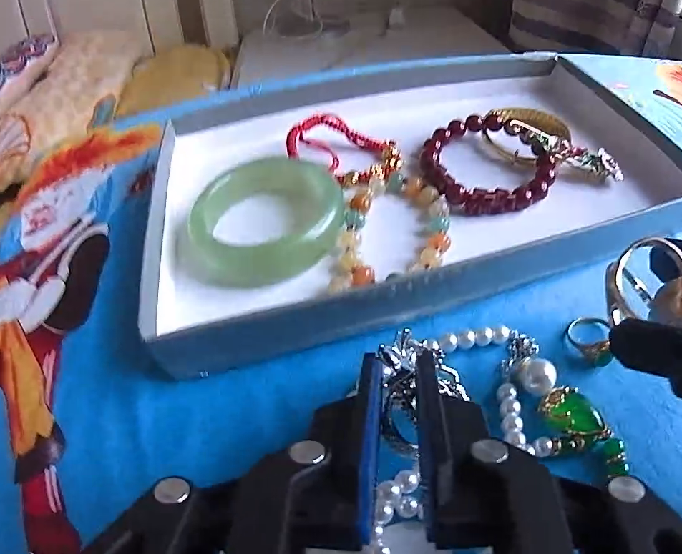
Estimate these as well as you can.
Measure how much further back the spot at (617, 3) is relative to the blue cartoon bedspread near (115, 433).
That's about 0.405 m.

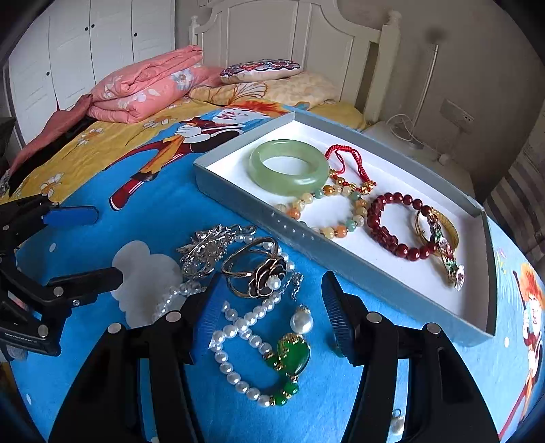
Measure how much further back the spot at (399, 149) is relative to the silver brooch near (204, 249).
That's about 0.457 m.

